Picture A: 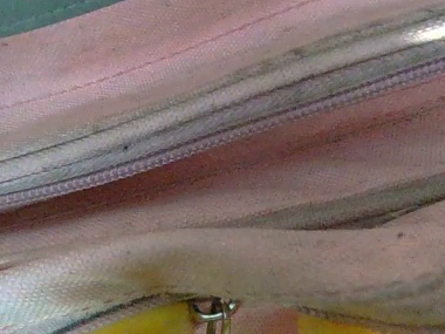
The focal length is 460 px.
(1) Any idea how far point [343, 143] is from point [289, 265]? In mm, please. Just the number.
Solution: 41
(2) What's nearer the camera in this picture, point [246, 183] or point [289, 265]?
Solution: point [289, 265]
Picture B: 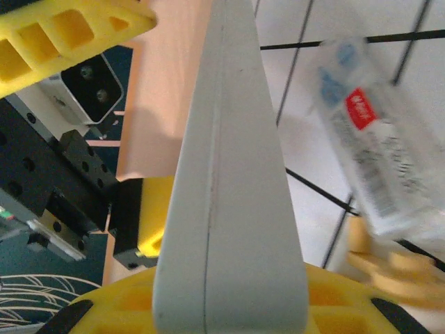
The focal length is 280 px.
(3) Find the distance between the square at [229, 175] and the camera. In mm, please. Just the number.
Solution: 69
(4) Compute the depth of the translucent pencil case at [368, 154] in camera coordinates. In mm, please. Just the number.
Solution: 140
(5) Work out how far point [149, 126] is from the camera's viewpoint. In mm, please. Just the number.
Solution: 499
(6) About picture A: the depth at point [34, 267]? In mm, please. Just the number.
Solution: 80
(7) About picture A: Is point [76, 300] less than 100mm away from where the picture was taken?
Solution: yes
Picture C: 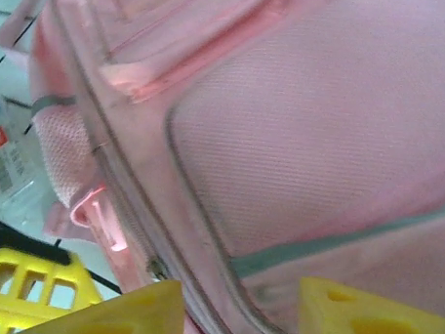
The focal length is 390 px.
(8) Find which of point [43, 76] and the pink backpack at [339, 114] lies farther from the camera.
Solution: point [43, 76]
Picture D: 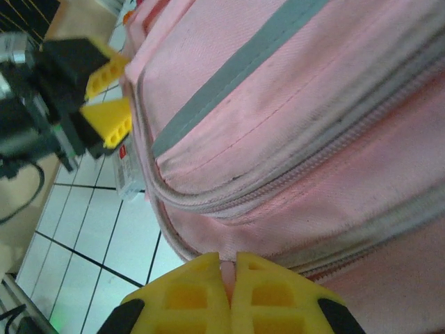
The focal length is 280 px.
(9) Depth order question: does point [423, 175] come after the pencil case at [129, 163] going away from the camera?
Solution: no
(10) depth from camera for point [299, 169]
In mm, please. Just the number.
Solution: 108
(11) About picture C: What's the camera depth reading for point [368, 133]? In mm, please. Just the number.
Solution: 159
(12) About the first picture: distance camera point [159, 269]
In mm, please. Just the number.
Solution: 78
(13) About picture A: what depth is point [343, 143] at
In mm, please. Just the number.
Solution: 102
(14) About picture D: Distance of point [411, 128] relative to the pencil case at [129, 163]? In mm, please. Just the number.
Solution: 315
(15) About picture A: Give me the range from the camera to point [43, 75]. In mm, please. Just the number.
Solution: 114
